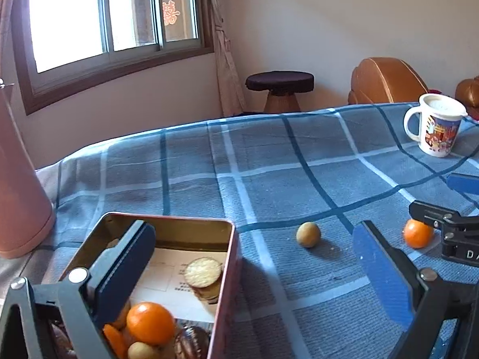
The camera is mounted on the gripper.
Distance from camera: which is greater, the checked cloth or the pink tin? Answer in a sentence. Between the checked cloth and the pink tin, the one lying at greater depth is the checked cloth.
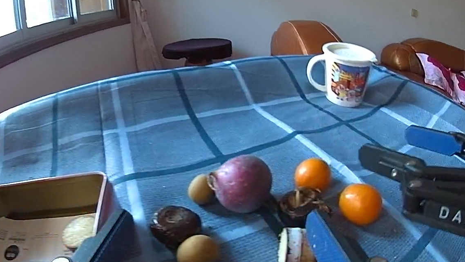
Distance from camera: which is greater, the metal tin or the round slice? Answer in a sentence. Between the metal tin and the round slice, the one lying at greater depth is the metal tin.
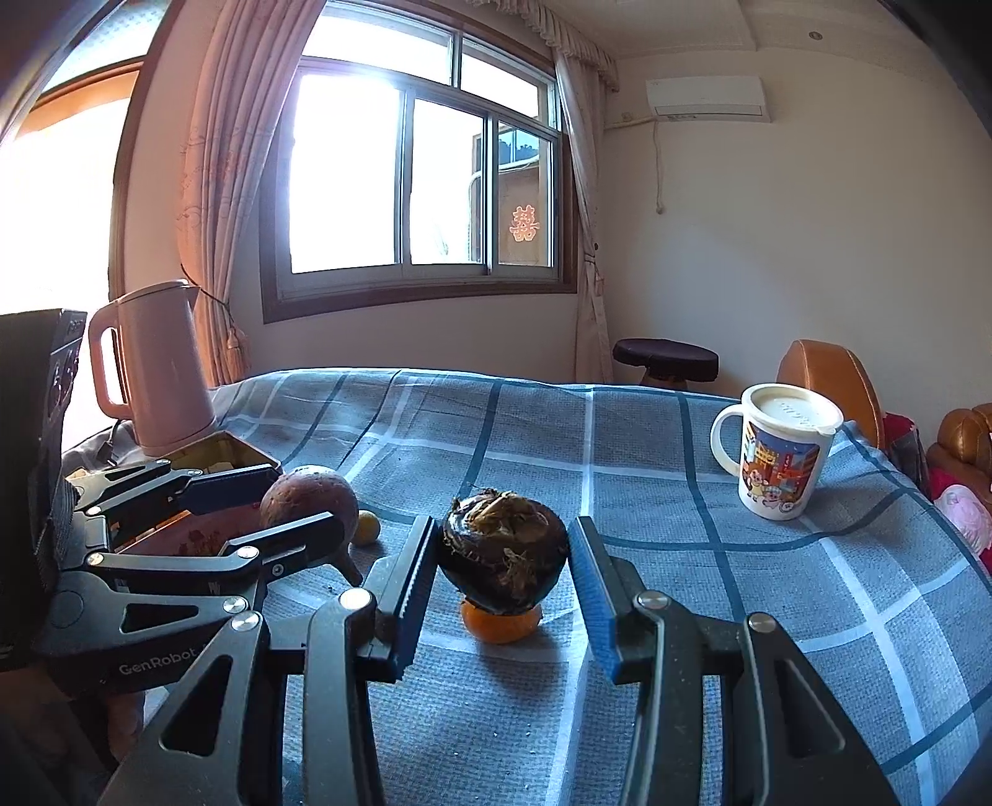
Distance from camera: which is greater, the dark brown fruit or the white cartoon mug? Answer in a sentence. Between the dark brown fruit and the white cartoon mug, the one lying at greater depth is the white cartoon mug.
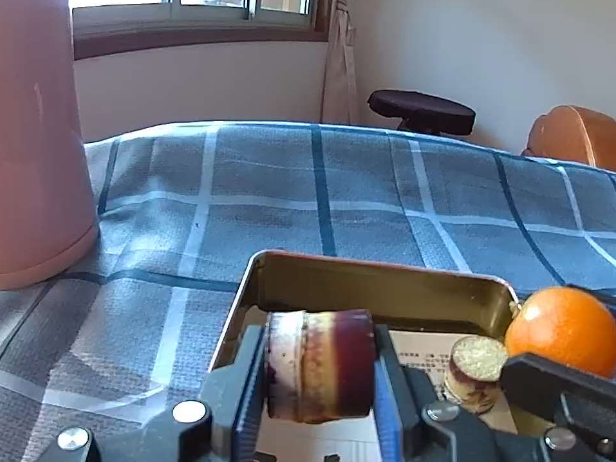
Distance from camera: which is greater, the purple fruit chunk or the tin? Answer in a sentence. Between the purple fruit chunk and the tin, the one lying at greater depth is the tin.
